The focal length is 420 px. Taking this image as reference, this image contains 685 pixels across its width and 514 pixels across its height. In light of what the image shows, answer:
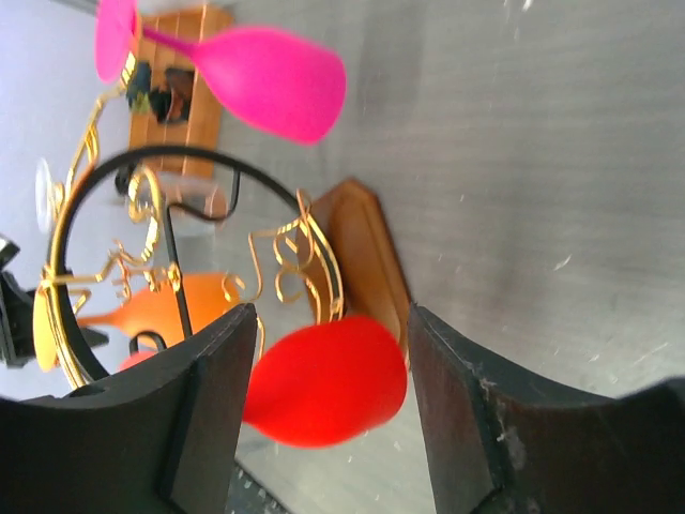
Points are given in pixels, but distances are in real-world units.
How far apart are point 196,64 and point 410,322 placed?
27.0cm

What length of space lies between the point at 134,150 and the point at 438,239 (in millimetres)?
277

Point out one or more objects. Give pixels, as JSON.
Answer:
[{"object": "red glass", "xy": [326, 380]}]

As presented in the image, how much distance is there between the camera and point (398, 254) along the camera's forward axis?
1.403 ft

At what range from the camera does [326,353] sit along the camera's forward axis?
252mm

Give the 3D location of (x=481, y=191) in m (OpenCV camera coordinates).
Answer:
(0.125, -0.061, 0.364)

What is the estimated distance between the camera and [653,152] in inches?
10.93

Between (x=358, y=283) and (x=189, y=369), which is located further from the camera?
(x=358, y=283)

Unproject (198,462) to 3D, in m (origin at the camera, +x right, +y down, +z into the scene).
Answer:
(-0.029, 0.042, 0.088)

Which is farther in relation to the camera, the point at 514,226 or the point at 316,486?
the point at 316,486

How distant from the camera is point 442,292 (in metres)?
0.393

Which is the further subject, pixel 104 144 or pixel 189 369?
pixel 104 144

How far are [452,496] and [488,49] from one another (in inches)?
14.46

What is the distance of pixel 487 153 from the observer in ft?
1.179

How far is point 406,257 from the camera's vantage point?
1.382 ft

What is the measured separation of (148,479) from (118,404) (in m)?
0.017

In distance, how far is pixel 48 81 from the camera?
2.424 feet

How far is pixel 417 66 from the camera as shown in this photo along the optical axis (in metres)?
0.406
